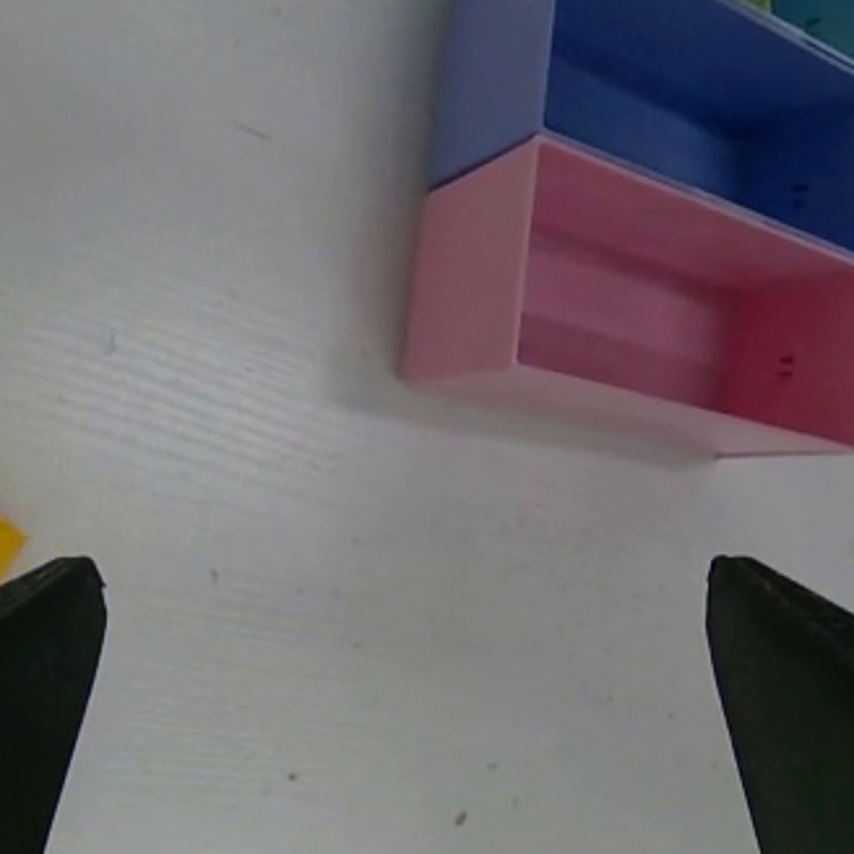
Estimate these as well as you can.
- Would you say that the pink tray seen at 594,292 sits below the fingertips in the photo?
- No.
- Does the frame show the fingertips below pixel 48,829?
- No.
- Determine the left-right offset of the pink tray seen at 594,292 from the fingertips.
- Looks like 0.070 m right.
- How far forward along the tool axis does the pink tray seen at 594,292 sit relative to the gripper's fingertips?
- Estimated 0.232 m.
